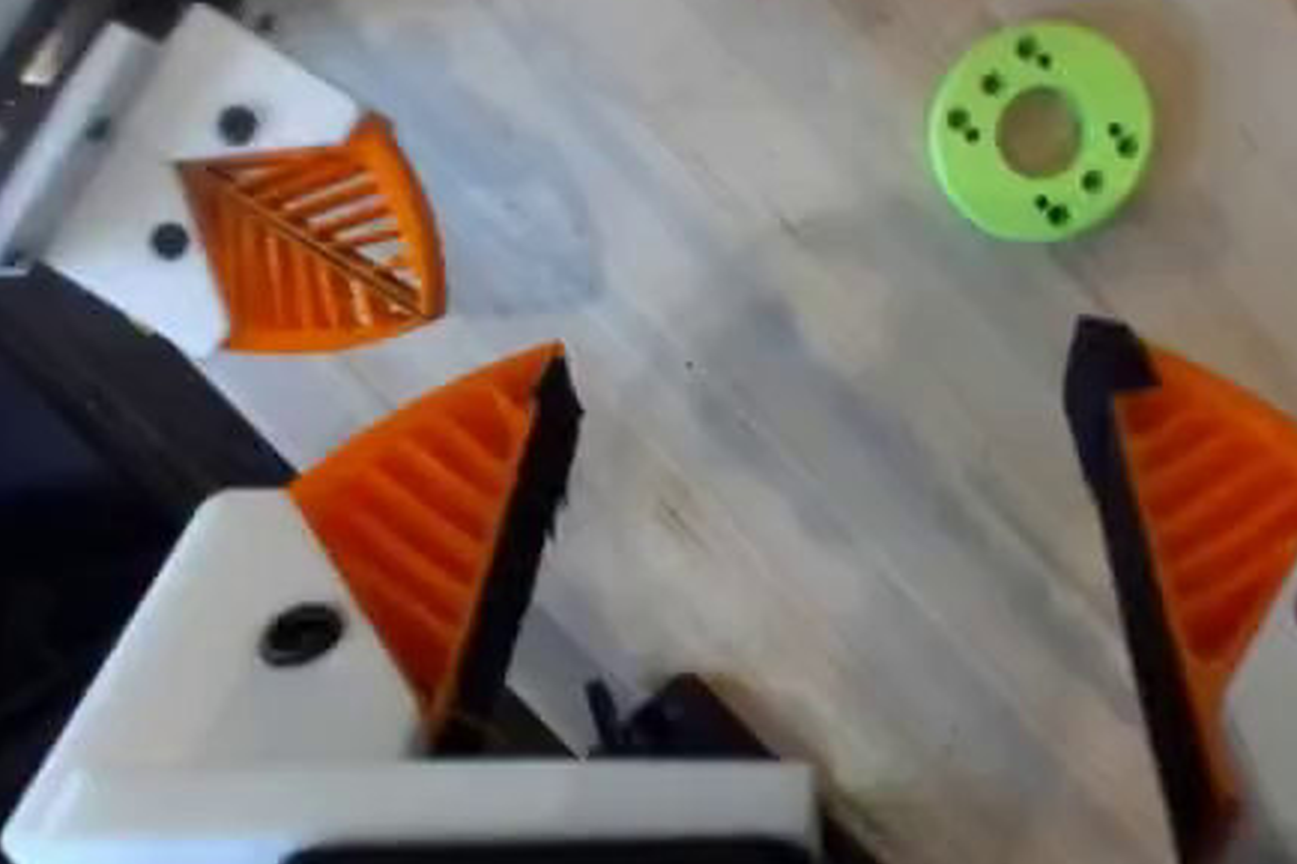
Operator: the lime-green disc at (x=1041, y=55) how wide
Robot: 3.5 in
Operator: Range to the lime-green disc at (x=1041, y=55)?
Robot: 17.5 in
